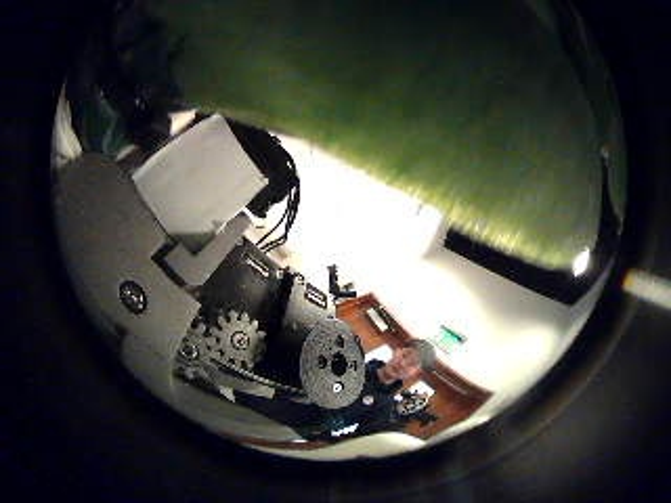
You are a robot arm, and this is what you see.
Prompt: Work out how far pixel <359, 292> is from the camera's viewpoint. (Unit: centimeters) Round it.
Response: 135 centimeters

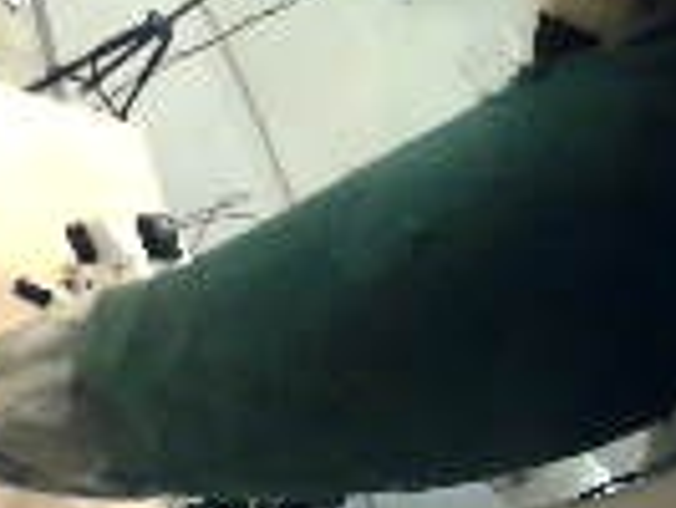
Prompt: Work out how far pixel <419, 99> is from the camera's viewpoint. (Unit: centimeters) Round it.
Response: 113 centimeters

